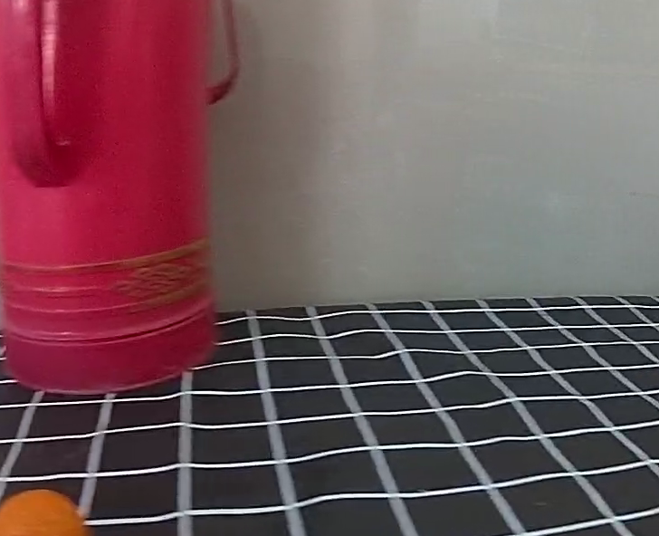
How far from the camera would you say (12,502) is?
0.220m

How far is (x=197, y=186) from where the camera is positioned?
401 millimetres

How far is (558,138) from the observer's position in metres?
0.549

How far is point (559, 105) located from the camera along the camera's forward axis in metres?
0.542

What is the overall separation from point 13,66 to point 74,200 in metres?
0.084

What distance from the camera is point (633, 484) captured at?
0.285 m

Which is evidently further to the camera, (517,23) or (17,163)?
(517,23)

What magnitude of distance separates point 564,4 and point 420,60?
0.460ft

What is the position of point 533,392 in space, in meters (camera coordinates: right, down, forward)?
(0.121, 0.072, 0.382)

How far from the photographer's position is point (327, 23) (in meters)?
0.494

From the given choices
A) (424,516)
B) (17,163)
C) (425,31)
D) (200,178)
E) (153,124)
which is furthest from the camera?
(425,31)

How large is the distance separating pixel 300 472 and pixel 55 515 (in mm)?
119

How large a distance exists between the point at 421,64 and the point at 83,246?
0.297m

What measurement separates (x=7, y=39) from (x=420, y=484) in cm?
29.6

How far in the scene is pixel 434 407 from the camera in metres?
0.363

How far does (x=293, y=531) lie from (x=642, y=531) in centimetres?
14.9

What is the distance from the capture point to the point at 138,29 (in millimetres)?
338

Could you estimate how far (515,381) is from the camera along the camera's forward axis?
0.398m

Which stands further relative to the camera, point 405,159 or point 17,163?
point 405,159

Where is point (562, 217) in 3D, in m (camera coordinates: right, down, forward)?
(0.202, -0.049, 0.566)

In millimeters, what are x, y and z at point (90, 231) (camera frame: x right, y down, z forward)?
(-131, -24, 356)

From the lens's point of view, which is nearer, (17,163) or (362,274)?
(17,163)

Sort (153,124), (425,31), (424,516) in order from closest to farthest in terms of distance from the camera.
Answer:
(424,516), (153,124), (425,31)
